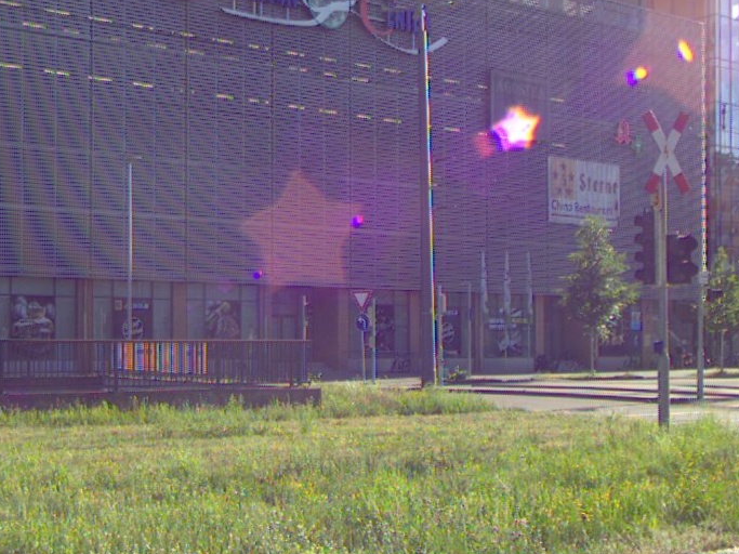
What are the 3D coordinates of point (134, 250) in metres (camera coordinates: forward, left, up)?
(50.63, 11.32, 1.28)

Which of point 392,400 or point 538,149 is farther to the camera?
point 538,149

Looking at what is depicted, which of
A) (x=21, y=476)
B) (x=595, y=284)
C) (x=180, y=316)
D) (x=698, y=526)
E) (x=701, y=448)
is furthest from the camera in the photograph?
(x=595, y=284)

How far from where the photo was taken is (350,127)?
62.0 meters

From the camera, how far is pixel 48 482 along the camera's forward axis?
30.8 feet

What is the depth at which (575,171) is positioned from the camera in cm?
7289

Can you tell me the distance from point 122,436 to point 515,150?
56.8 metres

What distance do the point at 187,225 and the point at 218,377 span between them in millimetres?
28220

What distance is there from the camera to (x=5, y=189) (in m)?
46.4

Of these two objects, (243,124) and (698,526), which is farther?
(243,124)

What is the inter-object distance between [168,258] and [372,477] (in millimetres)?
43379

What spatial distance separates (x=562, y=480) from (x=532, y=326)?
61.4 metres

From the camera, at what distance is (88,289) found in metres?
49.5

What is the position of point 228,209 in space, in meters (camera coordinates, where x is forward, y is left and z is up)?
(54.78, 7.27, 3.35)

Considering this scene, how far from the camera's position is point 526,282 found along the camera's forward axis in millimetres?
69702

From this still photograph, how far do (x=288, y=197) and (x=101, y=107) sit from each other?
11640 mm

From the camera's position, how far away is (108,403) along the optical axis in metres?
19.7

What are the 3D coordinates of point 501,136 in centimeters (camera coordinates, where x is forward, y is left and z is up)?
(6864, -768, 818)

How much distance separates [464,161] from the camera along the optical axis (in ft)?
220

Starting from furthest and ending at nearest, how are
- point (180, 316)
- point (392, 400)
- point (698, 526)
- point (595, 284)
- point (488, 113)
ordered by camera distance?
point (488, 113) → point (595, 284) → point (180, 316) → point (392, 400) → point (698, 526)

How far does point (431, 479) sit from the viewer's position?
10.6m

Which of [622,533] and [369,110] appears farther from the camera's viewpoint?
[369,110]

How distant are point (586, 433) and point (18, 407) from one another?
9479 mm
